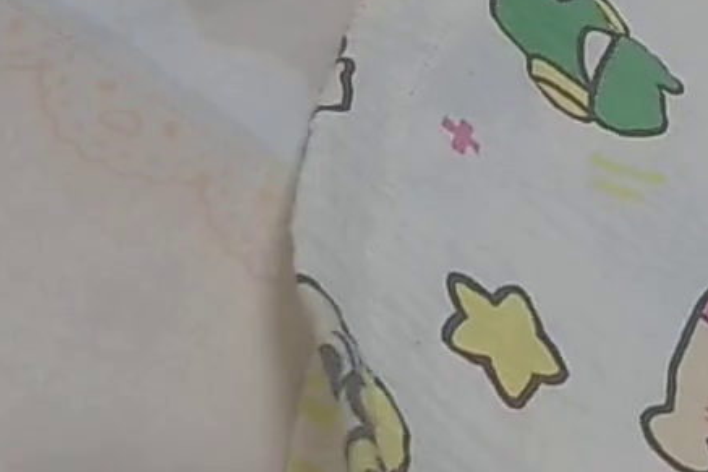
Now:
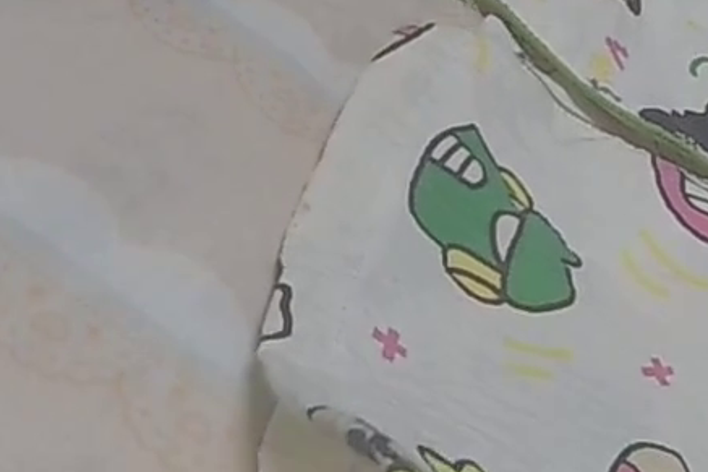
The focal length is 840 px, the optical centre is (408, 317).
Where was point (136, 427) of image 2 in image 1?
[220, 230]
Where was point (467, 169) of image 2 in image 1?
out of view
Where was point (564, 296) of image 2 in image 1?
[657, 123]
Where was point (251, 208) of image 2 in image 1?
[339, 13]
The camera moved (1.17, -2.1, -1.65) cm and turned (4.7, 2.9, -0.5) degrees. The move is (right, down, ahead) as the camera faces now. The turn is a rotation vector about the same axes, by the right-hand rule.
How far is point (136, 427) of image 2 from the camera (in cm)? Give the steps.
Same point in image 1: (220, 230)
Lens distortion: too large to triangulate
Depth by eye: about 13.4 cm
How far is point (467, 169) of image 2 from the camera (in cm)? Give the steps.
Same point in image 1: out of view, so can't triangulate
Depth by eye: about 18.8 cm
